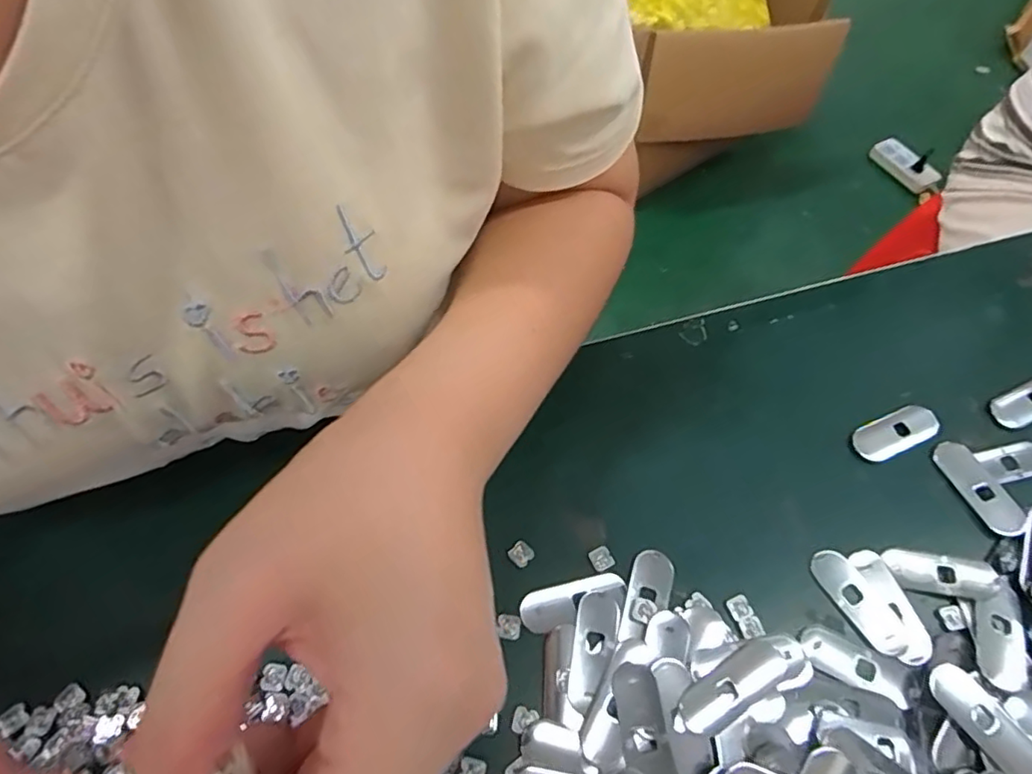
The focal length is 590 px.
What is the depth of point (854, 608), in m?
0.268
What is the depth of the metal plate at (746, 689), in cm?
24.9
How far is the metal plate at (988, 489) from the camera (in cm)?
29.7
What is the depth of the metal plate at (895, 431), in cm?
31.4
